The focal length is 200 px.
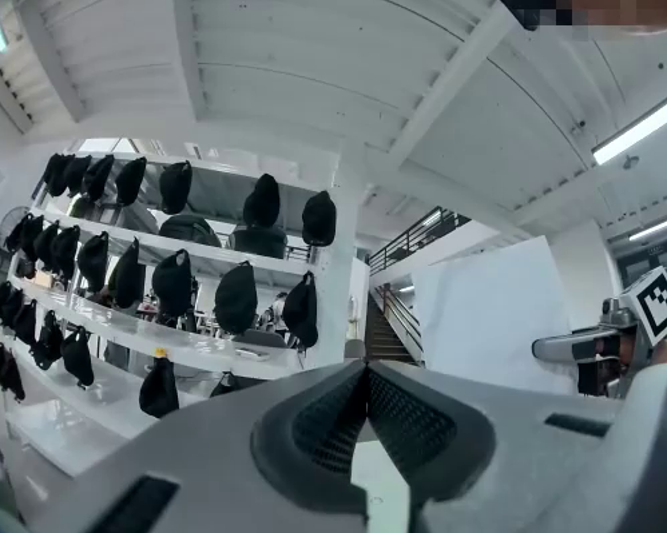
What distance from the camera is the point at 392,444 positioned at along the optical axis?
7.4 centimetres

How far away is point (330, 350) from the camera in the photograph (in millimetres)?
1195

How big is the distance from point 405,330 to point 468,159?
141.38 inches

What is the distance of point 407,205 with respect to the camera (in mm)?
4849

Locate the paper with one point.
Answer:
[492, 313]

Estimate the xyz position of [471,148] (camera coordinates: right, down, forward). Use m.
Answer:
(1.276, -1.133, 1.475)

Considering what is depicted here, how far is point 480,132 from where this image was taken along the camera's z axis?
1.289 meters

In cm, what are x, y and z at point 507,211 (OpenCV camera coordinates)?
(236.2, -76.3, 211.2)

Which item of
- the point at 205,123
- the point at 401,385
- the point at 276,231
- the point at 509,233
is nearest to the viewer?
the point at 401,385

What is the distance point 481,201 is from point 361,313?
244.3cm

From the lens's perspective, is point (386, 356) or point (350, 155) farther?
point (386, 356)

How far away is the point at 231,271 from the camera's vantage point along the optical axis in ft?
2.334

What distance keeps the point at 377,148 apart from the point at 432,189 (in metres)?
0.699

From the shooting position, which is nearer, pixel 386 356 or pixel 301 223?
pixel 301 223

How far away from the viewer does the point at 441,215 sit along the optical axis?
3931 mm

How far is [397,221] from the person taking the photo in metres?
5.597

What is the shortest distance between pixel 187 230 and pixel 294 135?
1.216 metres

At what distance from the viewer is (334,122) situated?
1.560 meters
